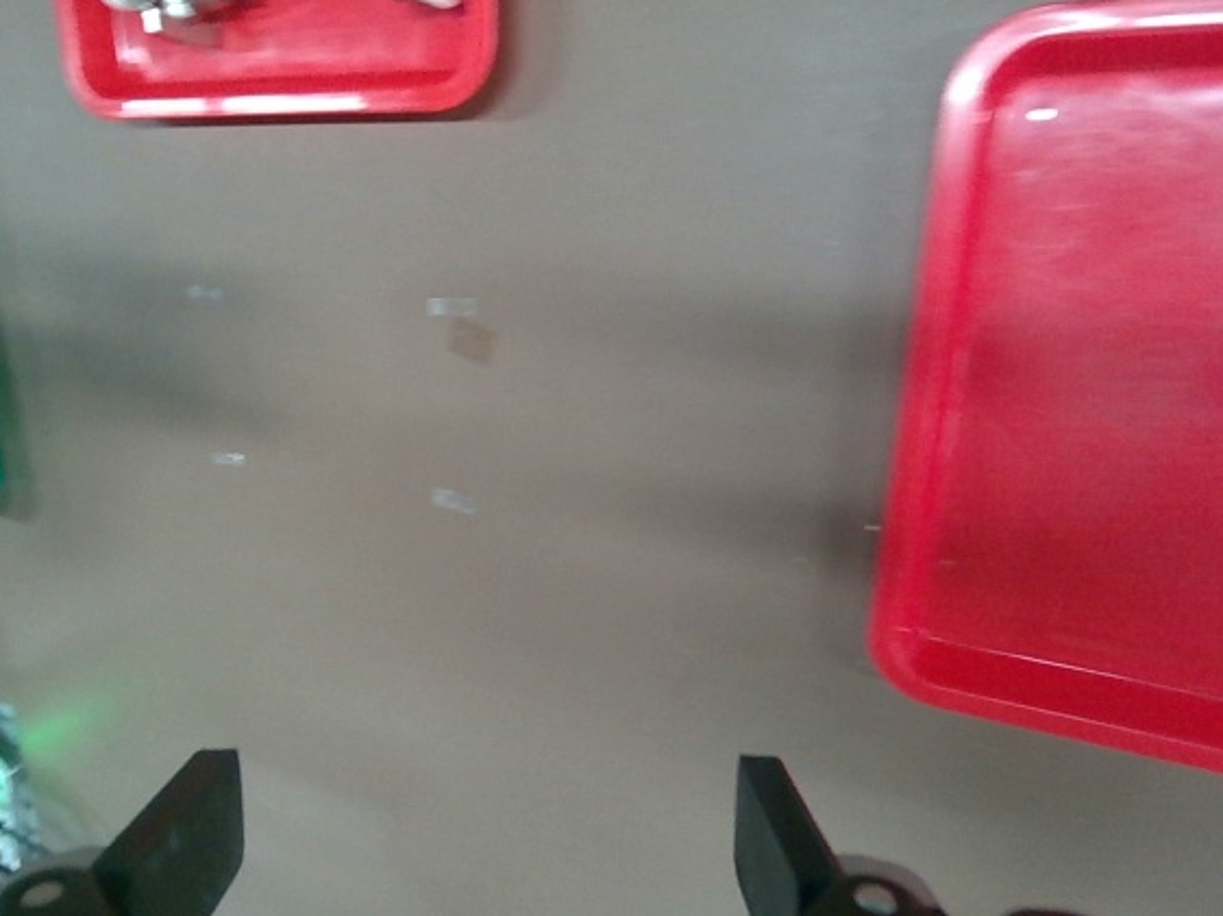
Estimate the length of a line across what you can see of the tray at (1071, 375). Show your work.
Actual size ≈ 33.5 cm
Opposite edges: (1055, 5), (1055, 734)
Size in the image = 734 − 5 = 729 px
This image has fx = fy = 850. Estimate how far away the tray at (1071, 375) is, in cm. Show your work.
Distance from the camera = focal length × actual size / size in the image = 850 × 33.5 / 729 = 39.1 cm
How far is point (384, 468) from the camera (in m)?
0.59
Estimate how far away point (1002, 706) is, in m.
0.43
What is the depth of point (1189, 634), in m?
0.41
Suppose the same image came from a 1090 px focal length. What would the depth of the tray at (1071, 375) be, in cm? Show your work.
Distance from the camera = focal length × actual size / size in the image = 1090 × 33.5 / 729 = 50.1 cm
